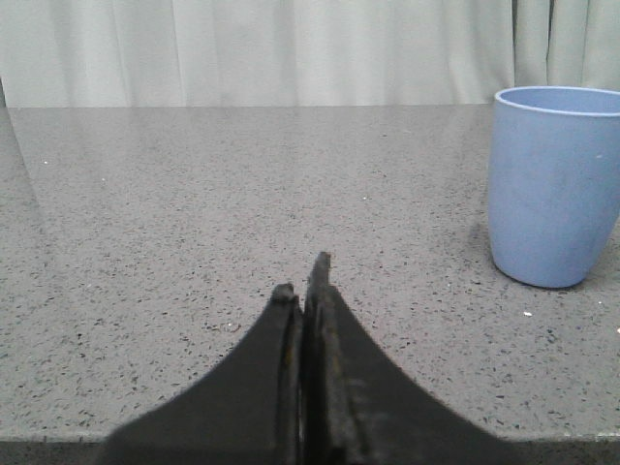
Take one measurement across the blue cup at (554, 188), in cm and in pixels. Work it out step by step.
Real span ≈ 12.1 cm
Edge pixels: (554, 86), (554, 288)
Apparent span = 288 − 86 = 202 px
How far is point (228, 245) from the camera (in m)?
0.34
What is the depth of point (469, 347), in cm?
23.4
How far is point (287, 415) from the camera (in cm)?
7.3
